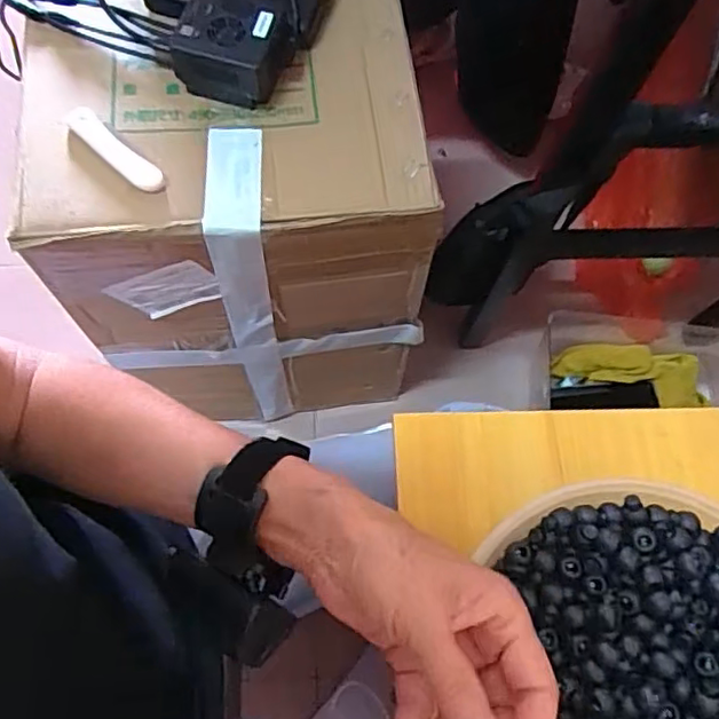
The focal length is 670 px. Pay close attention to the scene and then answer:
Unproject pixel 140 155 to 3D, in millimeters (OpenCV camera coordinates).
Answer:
(-171, -159, 524)

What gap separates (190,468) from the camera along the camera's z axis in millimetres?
325

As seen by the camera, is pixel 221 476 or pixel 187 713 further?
pixel 187 713

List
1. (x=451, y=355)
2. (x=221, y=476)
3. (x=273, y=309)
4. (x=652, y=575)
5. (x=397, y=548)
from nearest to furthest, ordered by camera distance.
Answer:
(x=397, y=548)
(x=221, y=476)
(x=652, y=575)
(x=273, y=309)
(x=451, y=355)

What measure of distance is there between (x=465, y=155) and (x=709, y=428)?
771 mm

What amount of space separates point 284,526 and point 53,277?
36.2 centimetres

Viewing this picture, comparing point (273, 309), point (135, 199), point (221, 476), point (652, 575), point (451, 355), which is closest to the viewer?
point (221, 476)

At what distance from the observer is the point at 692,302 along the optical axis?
103.8cm

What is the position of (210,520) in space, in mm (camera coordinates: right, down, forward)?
(-72, 78, 324)

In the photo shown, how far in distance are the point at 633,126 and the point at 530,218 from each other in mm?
145

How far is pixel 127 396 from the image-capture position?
342 mm

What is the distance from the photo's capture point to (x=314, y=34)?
588 mm

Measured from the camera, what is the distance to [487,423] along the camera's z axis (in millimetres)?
451

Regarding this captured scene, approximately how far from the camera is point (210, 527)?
1.068 ft

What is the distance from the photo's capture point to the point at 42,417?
33.2 cm

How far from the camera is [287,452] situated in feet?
1.07

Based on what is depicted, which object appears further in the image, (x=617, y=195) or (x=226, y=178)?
(x=617, y=195)

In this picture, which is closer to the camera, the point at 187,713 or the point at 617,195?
the point at 187,713

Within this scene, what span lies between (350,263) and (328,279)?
0.106ft

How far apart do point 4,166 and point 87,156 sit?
0.91 meters

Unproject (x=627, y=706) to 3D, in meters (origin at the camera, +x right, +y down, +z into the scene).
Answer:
(0.145, 0.188, 0.362)

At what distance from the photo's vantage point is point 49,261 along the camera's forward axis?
0.53 metres

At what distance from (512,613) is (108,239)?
1.297 ft
